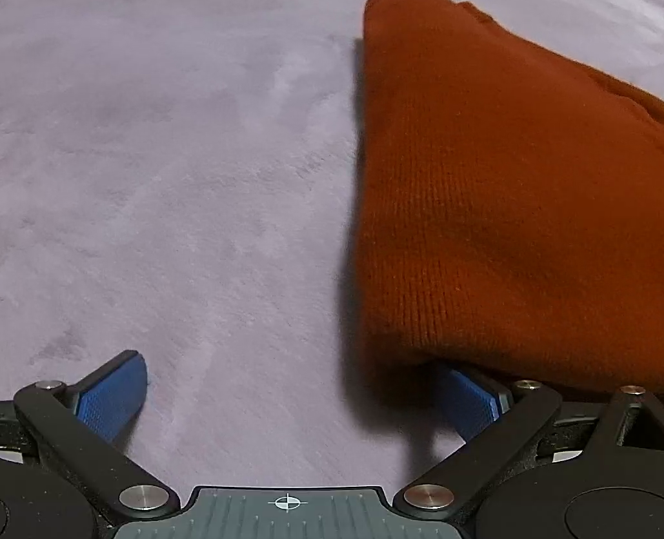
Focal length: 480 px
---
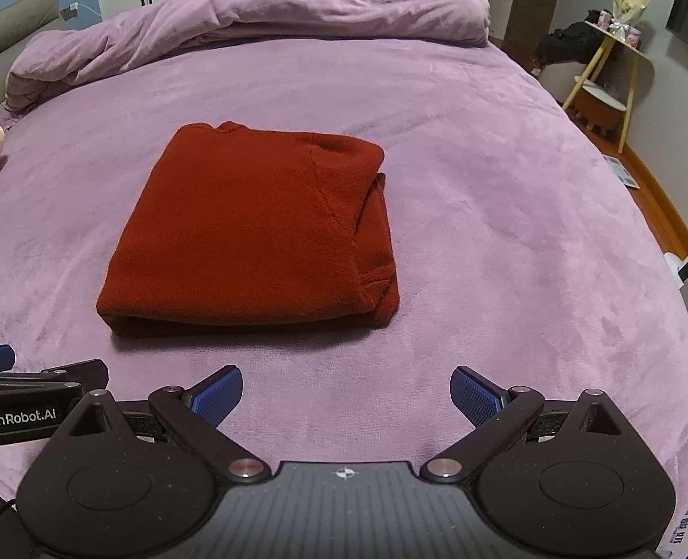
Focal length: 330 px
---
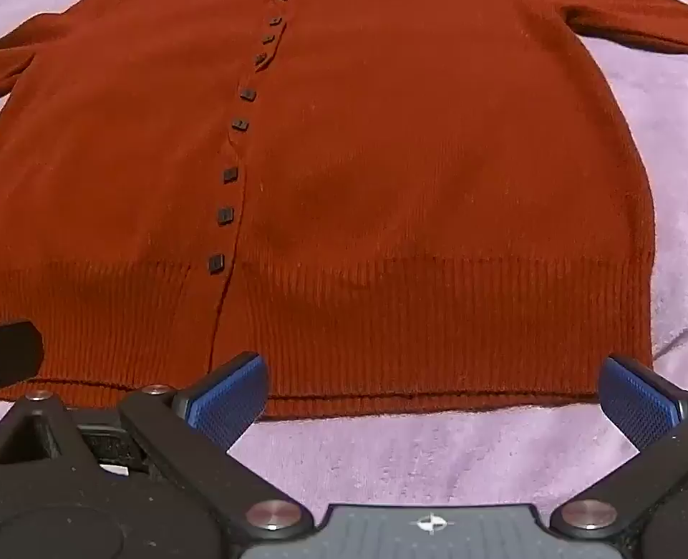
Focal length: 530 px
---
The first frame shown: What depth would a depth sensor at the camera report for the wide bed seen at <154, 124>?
Approximately 230 millimeters.
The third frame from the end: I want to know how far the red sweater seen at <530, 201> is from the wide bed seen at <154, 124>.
Approximately 184 millimeters.
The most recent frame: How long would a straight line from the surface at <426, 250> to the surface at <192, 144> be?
168 millimeters
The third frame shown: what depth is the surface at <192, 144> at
Maybe 323 millimeters.
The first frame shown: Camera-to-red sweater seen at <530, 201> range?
Roughly 165 millimeters from the viewpoint.
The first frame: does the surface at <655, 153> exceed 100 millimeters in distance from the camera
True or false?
true
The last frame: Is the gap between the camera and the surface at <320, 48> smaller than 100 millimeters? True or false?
false
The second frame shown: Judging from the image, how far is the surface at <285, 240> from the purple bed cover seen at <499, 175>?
It comes to 285 millimeters.
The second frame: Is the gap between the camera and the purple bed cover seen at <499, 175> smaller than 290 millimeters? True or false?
false
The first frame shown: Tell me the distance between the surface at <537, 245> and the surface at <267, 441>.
Close to 113 millimeters.
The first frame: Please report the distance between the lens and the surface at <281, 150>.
Somewhere near 229 millimeters.
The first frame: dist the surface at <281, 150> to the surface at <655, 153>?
Best guess: 196 millimeters.
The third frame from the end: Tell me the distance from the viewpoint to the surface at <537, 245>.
About 156 millimeters.
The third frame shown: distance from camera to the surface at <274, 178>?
It's about 301 millimeters away.
